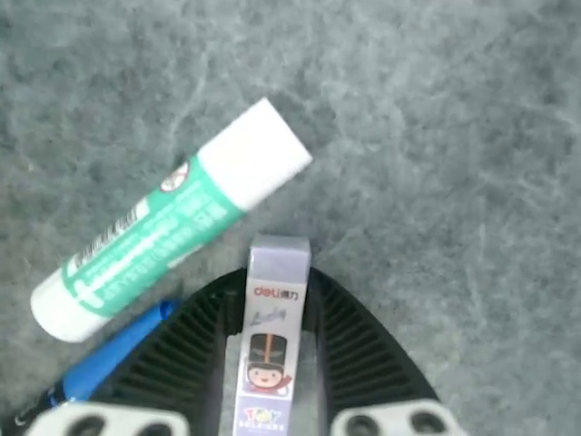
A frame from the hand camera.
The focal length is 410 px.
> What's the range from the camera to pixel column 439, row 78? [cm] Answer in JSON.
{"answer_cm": 11.1}
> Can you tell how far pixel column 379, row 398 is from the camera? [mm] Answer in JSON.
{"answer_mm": 83}
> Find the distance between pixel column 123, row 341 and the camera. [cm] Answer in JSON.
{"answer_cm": 11.3}
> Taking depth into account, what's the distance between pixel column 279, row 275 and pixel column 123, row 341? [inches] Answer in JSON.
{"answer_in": 1.9}
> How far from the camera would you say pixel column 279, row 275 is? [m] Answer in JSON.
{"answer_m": 0.105}
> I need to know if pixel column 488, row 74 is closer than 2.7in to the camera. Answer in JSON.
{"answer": false}
